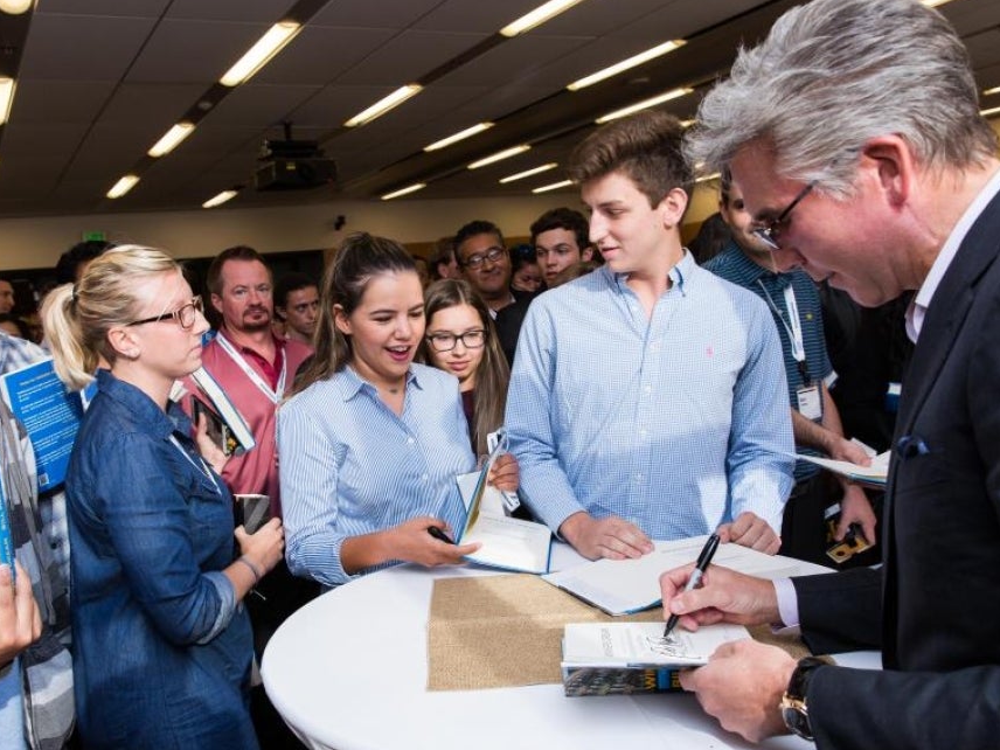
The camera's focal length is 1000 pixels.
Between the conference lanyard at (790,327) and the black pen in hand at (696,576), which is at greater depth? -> conference lanyard
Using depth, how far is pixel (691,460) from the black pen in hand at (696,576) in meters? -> 0.54
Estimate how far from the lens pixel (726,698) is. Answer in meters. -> 0.87
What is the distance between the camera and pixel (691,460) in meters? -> 1.58
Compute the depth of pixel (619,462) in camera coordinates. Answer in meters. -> 1.60
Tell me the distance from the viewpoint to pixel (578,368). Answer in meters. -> 1.62
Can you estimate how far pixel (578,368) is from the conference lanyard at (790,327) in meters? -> 0.83
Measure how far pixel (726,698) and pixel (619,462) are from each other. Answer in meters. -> 0.75
